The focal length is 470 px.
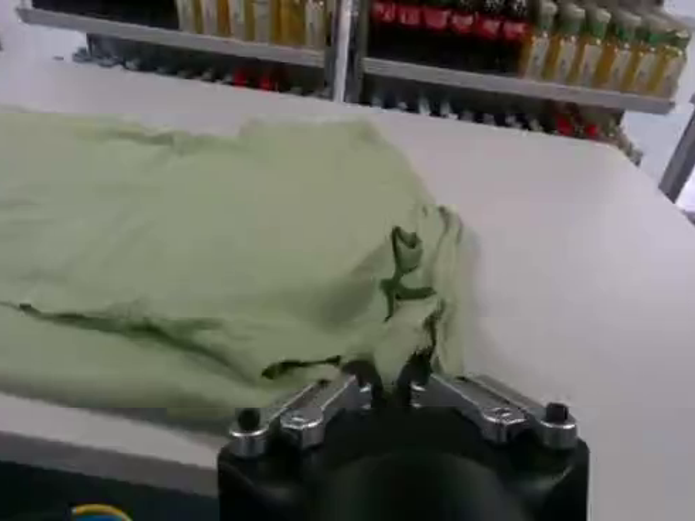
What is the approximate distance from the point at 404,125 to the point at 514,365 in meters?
0.448

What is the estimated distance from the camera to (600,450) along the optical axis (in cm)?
23.2

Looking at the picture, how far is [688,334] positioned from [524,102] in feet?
4.569

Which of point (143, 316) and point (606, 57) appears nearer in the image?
point (143, 316)

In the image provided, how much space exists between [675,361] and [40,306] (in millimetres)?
398

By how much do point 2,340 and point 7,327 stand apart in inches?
0.43

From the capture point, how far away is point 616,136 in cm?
143.1

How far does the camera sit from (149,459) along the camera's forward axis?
21.4 centimetres

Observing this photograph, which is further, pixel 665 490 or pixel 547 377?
pixel 547 377

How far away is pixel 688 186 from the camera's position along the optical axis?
2048 mm

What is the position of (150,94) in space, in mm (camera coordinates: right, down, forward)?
(-262, -222, 647)

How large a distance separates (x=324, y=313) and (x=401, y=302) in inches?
1.89

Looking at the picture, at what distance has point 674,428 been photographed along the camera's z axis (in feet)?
0.815

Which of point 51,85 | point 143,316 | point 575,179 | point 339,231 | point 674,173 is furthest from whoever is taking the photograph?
point 674,173

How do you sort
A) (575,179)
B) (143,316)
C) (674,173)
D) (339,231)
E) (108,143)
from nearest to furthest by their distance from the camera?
(143,316)
(339,231)
(108,143)
(575,179)
(674,173)

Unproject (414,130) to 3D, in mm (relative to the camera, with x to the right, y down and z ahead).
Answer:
(90, -174, 630)

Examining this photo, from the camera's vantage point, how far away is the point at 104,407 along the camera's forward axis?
0.770 feet

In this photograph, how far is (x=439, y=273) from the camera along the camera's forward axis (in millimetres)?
321

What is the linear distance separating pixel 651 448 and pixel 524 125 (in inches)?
55.16

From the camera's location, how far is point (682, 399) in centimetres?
26.6

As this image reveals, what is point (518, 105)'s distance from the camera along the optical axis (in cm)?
153.0

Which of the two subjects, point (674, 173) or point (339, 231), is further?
point (674, 173)

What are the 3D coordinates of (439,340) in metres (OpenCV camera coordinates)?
(0.052, 0.045, 0.261)
